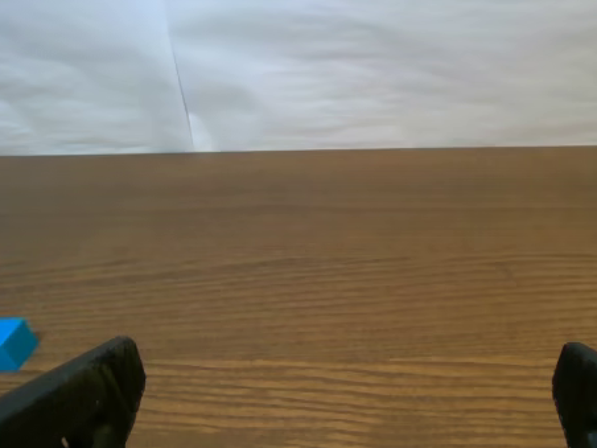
Please tell me the depth of the spot at pixel [571, 372] as seen from the camera. Answer in cm.
8.4 centimeters or so.
Tell me how far into the scene the spot at pixel [359, 106] sits, measured from the camera. Answer in cm.
It's 59.2 centimeters away.
Find the distance between the spot at pixel [344, 444] and the camera. Answer in cm.
The depth is 25.1 centimeters.
Need the farther of the spot at pixel [112, 146] and the spot at pixel [404, 188] from the camera.
The spot at pixel [112, 146], by depth.
Estimate the true distance between the spot at pixel [404, 188] and the spot at pixel [171, 171]. Answer in cm.
31.4 centimeters
What's the depth to the spot at pixel [93, 200] in cm?
55.3 centimeters or so.
